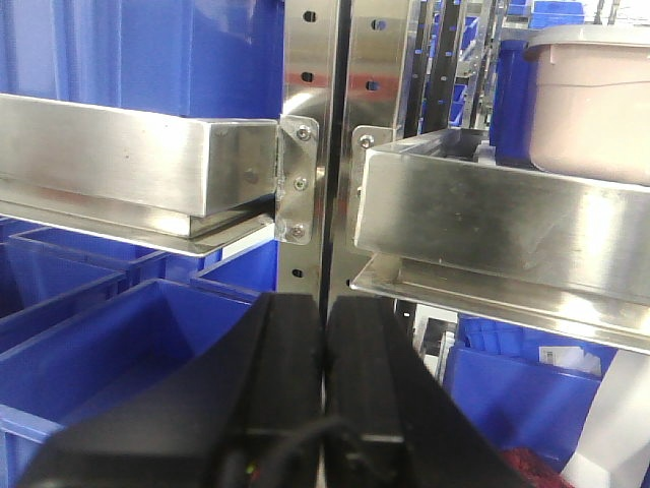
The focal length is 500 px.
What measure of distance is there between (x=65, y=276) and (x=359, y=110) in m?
0.778

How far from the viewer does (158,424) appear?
0.201 ft

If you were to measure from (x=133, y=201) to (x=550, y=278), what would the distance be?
298 millimetres

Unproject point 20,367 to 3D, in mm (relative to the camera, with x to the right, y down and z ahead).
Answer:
(-432, 217, 760)

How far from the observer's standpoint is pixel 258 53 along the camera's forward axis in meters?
0.592

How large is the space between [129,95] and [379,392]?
0.445 meters

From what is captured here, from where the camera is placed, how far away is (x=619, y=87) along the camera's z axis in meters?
0.442

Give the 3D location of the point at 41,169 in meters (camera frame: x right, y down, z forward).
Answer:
(-0.210, -0.041, 0.396)

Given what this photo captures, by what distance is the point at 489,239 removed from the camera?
0.320 metres

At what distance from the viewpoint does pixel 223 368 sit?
80 millimetres

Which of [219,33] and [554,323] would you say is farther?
[219,33]

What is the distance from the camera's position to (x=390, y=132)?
1.356ft

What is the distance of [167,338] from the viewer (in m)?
0.939

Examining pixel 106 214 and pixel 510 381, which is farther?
pixel 510 381

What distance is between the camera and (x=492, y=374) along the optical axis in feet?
2.985

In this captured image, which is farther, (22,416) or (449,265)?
(22,416)

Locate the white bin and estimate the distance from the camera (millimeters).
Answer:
[589,102], 454 millimeters

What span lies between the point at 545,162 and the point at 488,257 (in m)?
0.264
